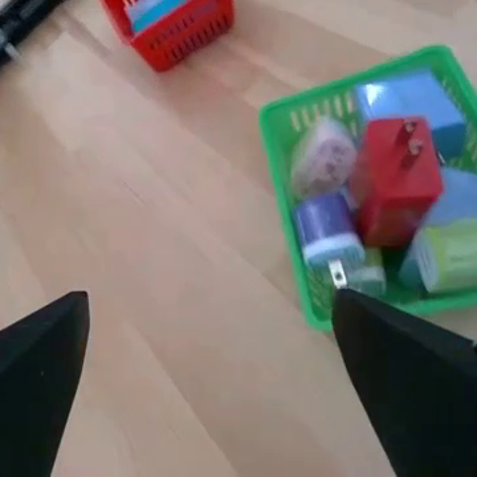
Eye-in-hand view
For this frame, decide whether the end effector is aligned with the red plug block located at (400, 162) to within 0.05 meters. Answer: no
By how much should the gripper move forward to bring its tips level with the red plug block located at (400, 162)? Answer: 10.0 centimeters
